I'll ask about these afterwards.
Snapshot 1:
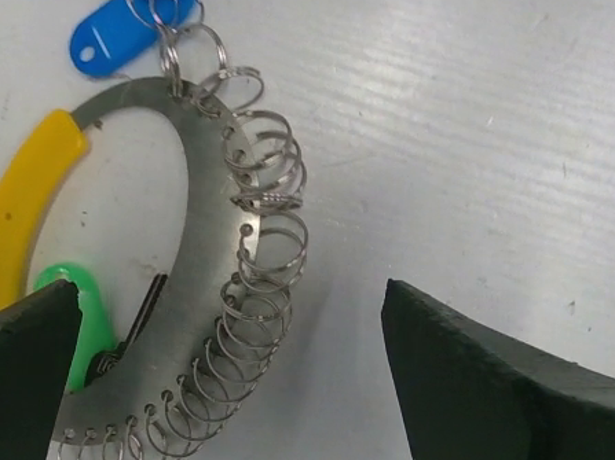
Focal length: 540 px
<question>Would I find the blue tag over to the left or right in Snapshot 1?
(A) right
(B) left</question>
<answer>(B) left</answer>
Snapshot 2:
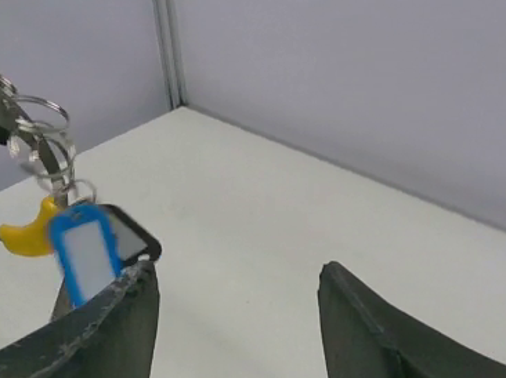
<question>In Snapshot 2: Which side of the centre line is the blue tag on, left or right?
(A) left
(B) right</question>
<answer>(A) left</answer>
